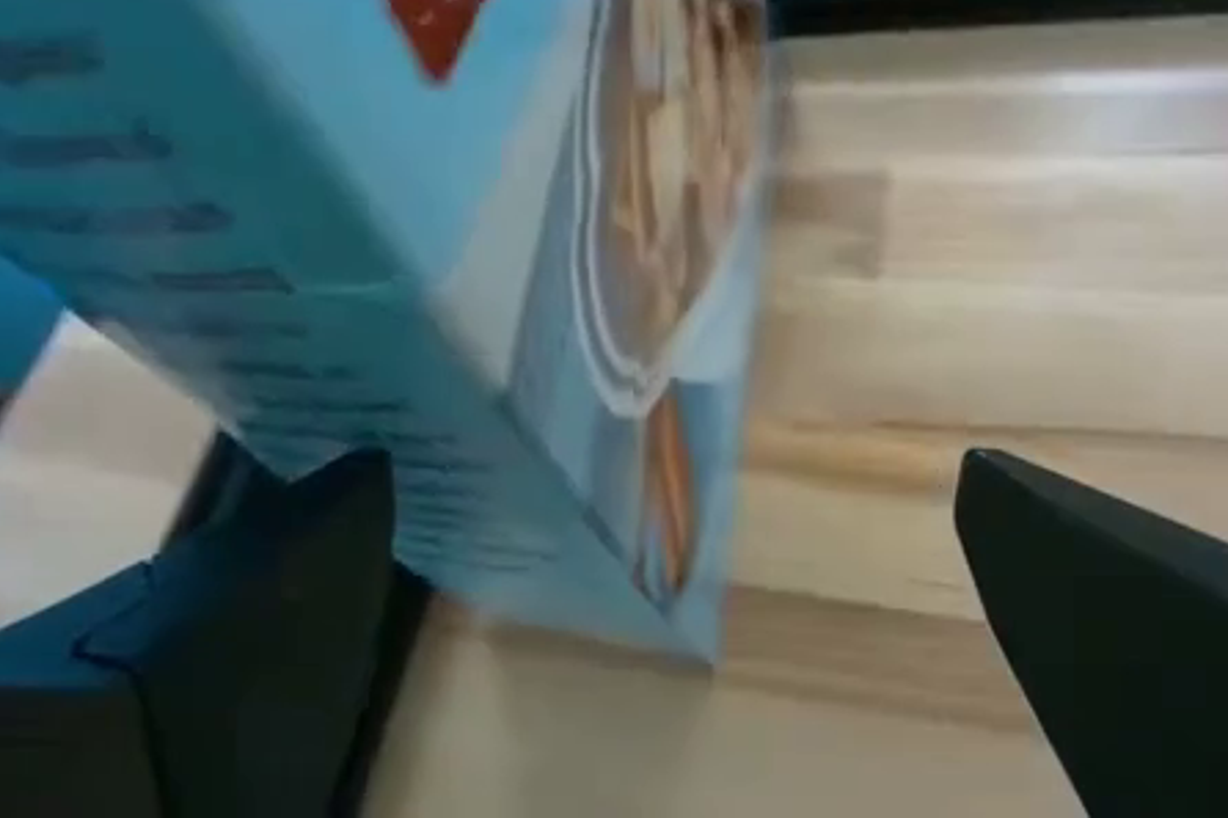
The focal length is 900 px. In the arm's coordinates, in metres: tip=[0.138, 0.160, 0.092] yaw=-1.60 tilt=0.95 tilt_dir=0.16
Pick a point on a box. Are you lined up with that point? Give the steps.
Box: at (318, 78)
Where the gripper would land if it went straight down: (772, 679)
Error right in the image ≈ -0.016 m
Error up in the image ≈ 0.011 m
Image right, in the arm's axes = (cos(yaw), sin(yaw)) = (cos(-1.60), sin(-1.60)) = (-0.029, -1.000)
Image up, in the arm's axes = (-sin(yaw), cos(yaw)) = (1.000, -0.029)
Move = error right × image right + error up × image up = -0.016 × (-0.029, -1.000) + 0.011 × (1.000, -0.029) = (0.011, 0.016) m
Goal = tip + move = (0.138, 0.160) + (0.011, 0.016) = (0.149, 0.176) m
Distance to move = √(0.011² + 0.016²) = 0.019 m
Lined up (within 0.02 m)? 0.019 < 0.02, so yes
